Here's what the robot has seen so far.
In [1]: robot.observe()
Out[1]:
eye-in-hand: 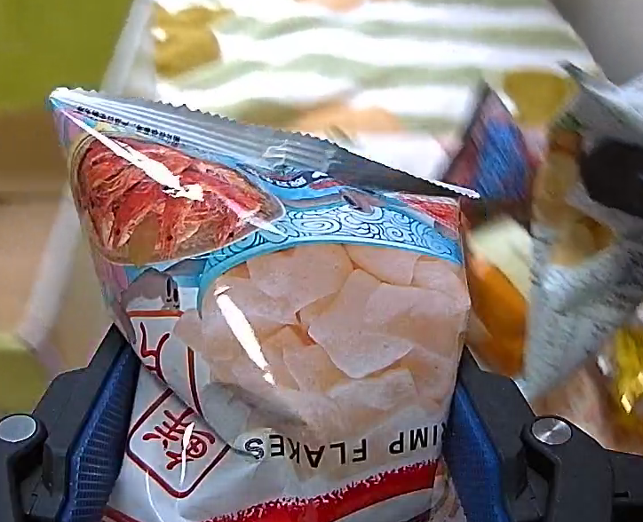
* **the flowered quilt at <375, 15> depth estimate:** 36.2 inches
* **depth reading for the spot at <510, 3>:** 39.7 inches
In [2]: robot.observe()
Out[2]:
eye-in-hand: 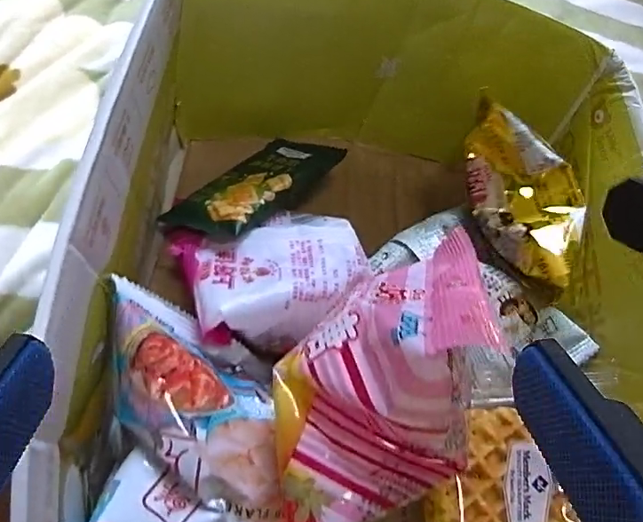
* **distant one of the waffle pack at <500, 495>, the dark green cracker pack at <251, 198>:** the dark green cracker pack
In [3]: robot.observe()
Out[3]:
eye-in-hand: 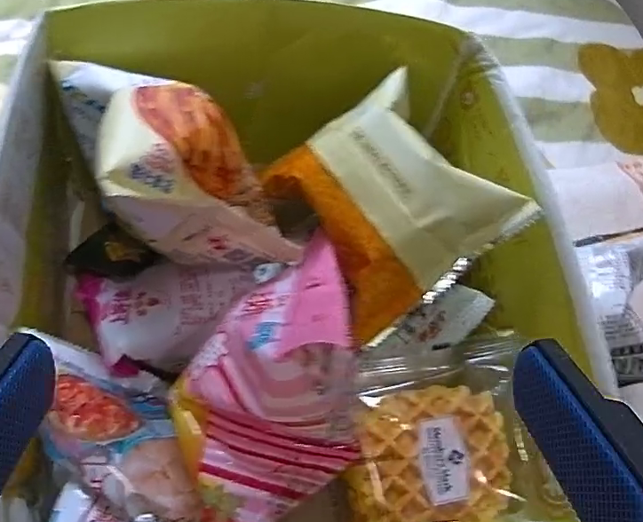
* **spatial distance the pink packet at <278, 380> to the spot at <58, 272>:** 6.3 inches
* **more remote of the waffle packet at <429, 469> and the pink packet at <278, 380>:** the waffle packet
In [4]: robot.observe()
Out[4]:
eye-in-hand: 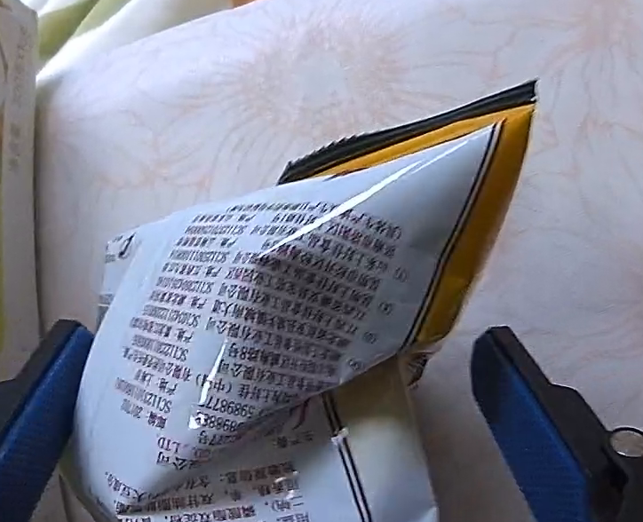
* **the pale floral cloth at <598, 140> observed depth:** 5.3 inches
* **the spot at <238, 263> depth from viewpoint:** 3.0 inches
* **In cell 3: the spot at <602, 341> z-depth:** 8.8 inches
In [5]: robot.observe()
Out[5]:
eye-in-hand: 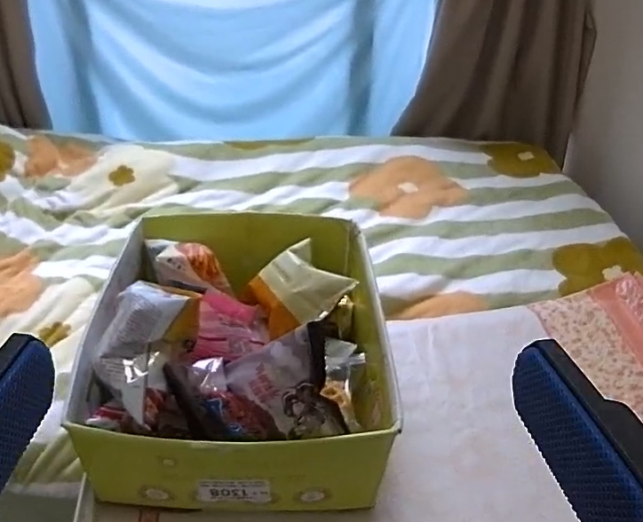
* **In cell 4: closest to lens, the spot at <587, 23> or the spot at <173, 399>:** the spot at <173, 399>
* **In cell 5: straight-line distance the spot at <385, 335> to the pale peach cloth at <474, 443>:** 6.3 inches
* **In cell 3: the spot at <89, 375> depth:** 8.3 inches
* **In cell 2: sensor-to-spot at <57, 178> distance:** 17.8 inches
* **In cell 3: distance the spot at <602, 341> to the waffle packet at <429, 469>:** 3.8 inches
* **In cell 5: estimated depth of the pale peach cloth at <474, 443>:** 20.1 inches
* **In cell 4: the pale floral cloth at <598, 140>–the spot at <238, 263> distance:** 4.3 inches
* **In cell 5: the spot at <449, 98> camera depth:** 63.0 inches
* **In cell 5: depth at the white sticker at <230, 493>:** 16.1 inches
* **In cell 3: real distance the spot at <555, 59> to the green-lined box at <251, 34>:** 27.2 inches
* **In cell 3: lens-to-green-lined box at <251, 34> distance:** 10.9 inches
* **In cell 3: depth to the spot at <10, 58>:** 22.0 inches
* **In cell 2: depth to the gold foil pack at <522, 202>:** 10.8 inches
